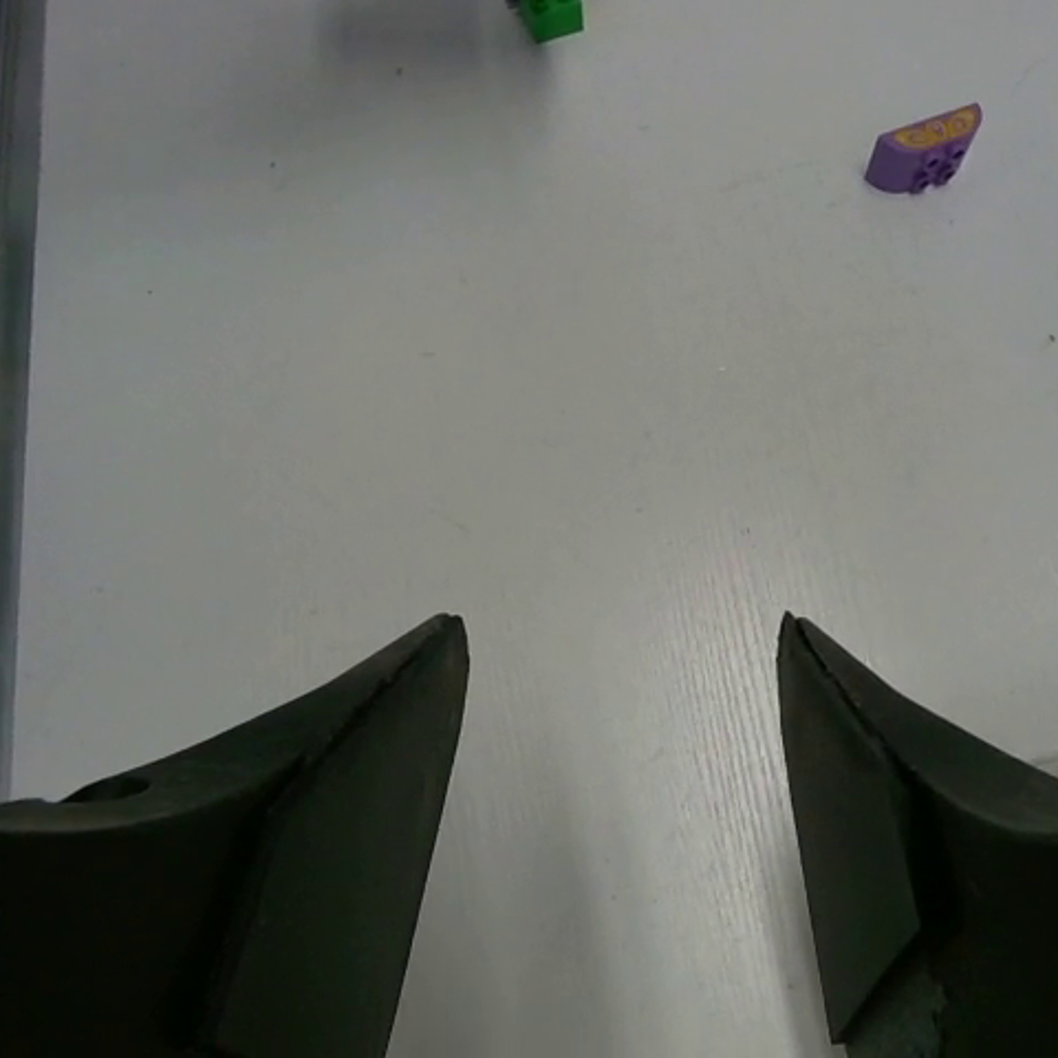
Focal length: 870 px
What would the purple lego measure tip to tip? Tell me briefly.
Somewhere around 0.057m.

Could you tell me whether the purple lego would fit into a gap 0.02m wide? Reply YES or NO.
NO

